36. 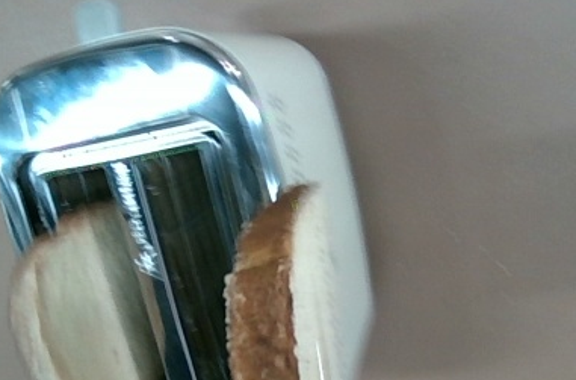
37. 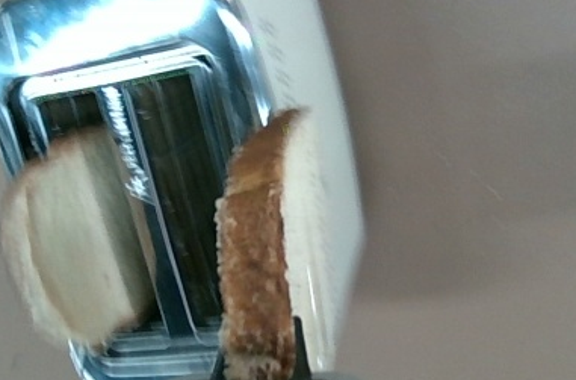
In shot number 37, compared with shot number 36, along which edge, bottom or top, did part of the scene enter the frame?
bottom

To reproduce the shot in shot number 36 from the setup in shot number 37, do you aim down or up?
up

